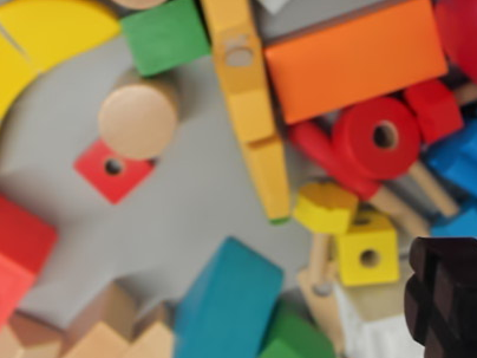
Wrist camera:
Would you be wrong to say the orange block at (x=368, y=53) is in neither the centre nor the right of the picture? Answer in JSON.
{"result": "yes"}
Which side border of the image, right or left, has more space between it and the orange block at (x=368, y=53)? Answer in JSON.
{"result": "left"}
